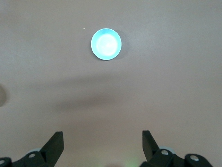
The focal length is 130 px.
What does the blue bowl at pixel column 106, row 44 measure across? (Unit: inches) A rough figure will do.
roughly 5 inches
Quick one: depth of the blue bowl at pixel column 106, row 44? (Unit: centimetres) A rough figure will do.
Maybe 57 centimetres.
